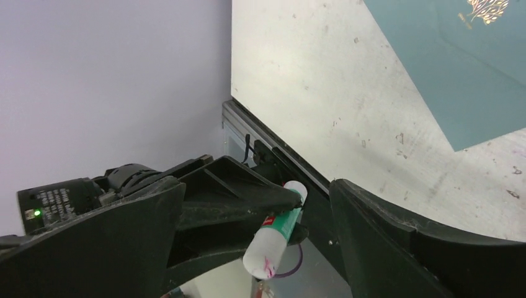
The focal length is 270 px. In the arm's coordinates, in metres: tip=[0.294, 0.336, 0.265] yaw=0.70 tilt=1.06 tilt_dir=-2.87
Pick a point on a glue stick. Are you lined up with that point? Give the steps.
Glue stick: pixel (262, 257)
Where the gripper would land if lowered vertically: (471, 103)
Error right in the image ≈ 0.021 m, after correcting for the viewing angle (in raw pixels, the point is left of the landing spot)
Error up in the image ≈ -0.034 m
Image right, in the arm's axes = (cos(yaw), sin(yaw)) = (cos(0.70), sin(0.70)) = (0.765, 0.644)
Image up, in the arm's axes = (-sin(yaw), cos(yaw)) = (-0.644, 0.765)
Move = error right * image right + error up * image up = 0.021 * (0.765, 0.644) + (-0.034) * (-0.644, 0.765) = (0.038, -0.012) m
Target = tip + move = (0.294, 0.336) + (0.038, -0.012) = (0.332, 0.324) m
Distance to move = sqrt(0.038^2 + (-0.012)^2) = 0.040 m
Lined up (within 0.02 m)? 0.040 >= 0.02, so no
